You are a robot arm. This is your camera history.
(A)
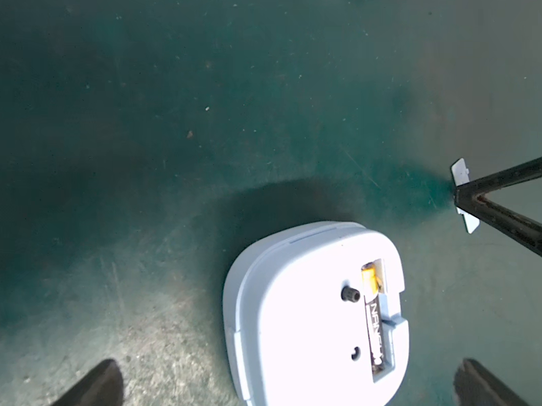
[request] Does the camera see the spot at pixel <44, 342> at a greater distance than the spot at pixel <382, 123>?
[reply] no
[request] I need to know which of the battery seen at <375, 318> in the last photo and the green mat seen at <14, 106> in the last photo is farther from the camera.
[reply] the battery
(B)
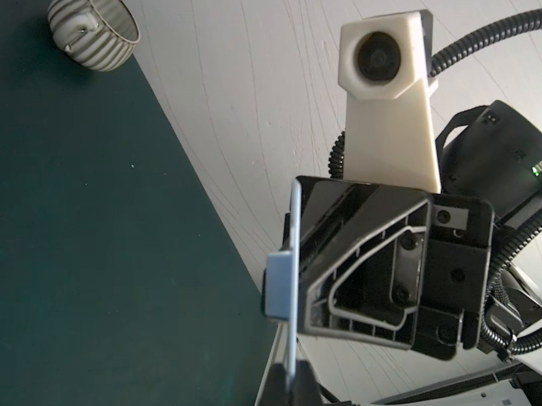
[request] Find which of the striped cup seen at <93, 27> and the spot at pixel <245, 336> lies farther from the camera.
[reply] the spot at pixel <245, 336>
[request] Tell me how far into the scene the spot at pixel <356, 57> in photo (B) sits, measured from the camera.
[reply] 6.1 inches
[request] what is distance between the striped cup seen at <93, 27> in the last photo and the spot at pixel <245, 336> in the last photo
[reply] 18.2 inches
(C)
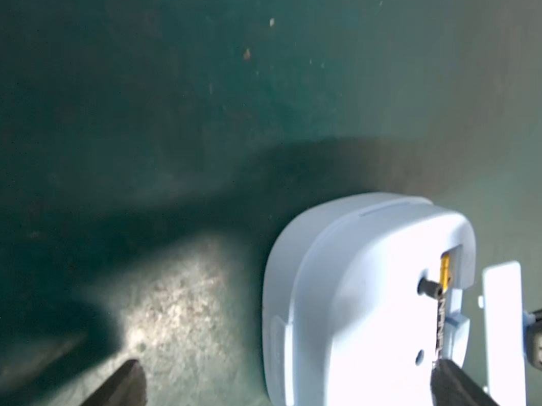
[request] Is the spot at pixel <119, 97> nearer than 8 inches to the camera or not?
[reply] yes
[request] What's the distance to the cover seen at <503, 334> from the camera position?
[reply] 5.2 inches
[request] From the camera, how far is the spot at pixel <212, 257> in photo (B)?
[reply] 22.5 inches
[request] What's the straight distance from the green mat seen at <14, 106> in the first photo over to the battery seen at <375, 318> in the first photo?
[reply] 6.8 inches
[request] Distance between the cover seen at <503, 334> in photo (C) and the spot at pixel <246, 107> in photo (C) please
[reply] 5.0 inches
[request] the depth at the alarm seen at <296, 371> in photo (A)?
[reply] 5.7 inches
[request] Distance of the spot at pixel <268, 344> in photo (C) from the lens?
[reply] 5.1 inches
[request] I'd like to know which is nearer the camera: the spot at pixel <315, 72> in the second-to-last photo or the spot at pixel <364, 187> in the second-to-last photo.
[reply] the spot at pixel <364, 187> in the second-to-last photo
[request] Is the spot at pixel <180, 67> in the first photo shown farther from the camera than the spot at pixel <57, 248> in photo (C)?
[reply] yes
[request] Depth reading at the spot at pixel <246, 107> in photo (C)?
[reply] 4.5 inches
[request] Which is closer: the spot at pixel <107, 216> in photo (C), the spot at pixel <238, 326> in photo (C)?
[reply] the spot at pixel <107, 216> in photo (C)
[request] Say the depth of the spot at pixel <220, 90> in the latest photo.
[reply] 4.2 inches
